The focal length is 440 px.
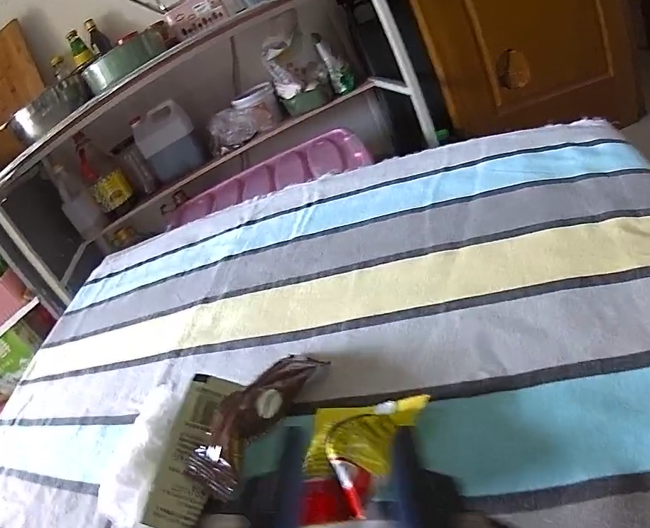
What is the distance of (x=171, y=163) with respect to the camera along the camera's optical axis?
3.880 ft

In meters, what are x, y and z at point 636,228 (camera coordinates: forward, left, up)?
(0.196, -0.169, 0.026)

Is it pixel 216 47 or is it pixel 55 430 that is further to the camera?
pixel 216 47

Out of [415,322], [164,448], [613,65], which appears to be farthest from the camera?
[613,65]

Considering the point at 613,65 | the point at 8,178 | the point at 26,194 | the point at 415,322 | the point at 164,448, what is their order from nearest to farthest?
the point at 164,448
the point at 415,322
the point at 8,178
the point at 26,194
the point at 613,65

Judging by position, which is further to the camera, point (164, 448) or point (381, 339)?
point (381, 339)

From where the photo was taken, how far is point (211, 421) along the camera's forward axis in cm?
19.2

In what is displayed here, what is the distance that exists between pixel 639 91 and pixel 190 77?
152.4 cm

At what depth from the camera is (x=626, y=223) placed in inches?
7.95

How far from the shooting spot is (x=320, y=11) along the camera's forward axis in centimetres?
118.4

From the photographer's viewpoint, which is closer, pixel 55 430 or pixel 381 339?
pixel 381 339

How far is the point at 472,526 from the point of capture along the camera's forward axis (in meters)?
0.069

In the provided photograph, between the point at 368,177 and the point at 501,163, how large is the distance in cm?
11.3

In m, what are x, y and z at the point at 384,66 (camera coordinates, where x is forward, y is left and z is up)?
(1.139, -0.159, 0.562)

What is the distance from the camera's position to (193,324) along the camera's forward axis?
298mm

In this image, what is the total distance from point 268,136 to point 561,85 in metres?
0.892

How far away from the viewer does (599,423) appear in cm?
12.9

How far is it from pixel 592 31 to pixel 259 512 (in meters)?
1.528

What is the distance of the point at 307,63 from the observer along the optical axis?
1147mm

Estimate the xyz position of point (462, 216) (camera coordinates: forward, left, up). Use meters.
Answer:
(0.268, -0.087, 0.032)

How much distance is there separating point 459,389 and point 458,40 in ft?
3.656

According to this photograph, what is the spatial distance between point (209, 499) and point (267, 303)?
135 mm

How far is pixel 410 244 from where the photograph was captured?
0.874 ft
